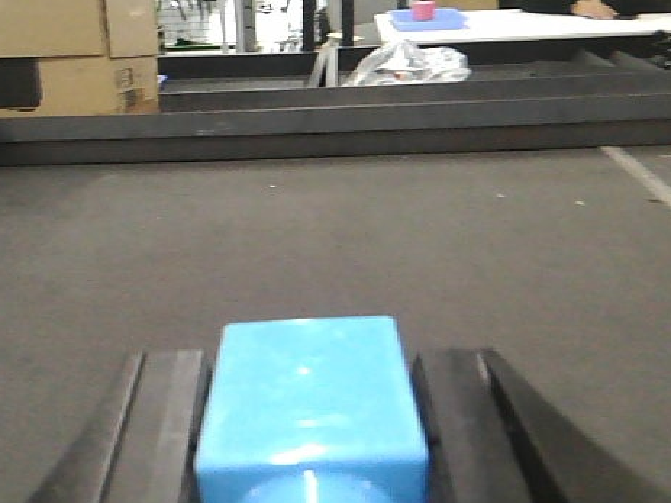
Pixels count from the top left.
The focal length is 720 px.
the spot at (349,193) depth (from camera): 1.005 m
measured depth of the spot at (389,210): 0.936 m
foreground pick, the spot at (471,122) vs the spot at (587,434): The spot at (587,434)
